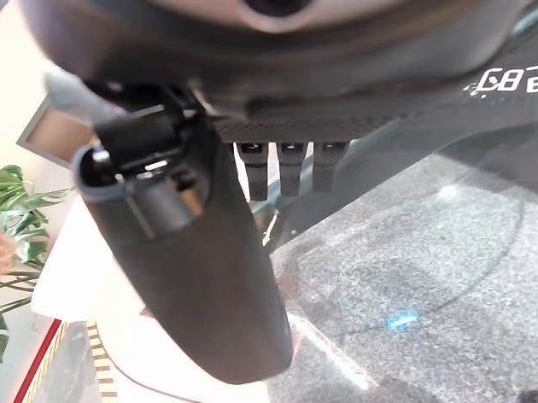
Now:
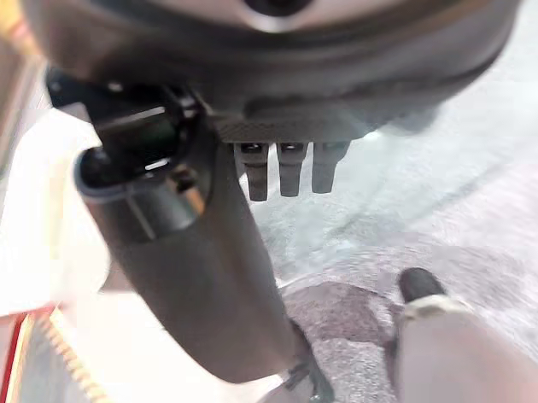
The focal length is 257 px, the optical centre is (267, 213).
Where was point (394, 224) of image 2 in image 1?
[521, 322]
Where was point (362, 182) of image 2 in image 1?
[473, 255]
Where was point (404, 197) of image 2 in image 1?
[537, 288]
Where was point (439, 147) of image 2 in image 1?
out of view
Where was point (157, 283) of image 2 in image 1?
on the gripper
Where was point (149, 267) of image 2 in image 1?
on the gripper
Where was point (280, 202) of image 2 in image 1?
[354, 260]
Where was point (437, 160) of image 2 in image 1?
out of view
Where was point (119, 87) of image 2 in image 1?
on the gripper
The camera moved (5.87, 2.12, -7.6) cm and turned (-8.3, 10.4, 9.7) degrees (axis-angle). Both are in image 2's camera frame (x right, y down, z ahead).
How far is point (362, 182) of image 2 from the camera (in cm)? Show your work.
Same point in image 1: (473, 255)
Lens distortion: small
Corrected for the turn = (473, 255) rotated by (8.3, -10.4, -9.7) degrees = (406, 187)
Parallax in x = 406 - 362 = 44 px
Pixels from centre = 406 - 267 = 139 px
Depth = (focal length * move right - pixels from centre * move ahead) / parallax = (257 * 5.87 - 139 * (-7.6)) / 44 = (1508.59 - (-1056.4)) / 44 = 2564.99 / 44 = 58.3 cm
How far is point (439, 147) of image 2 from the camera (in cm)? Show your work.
Same point in image 1: out of view, so can't triangulate
Estimated depth ~ 54.1 cm
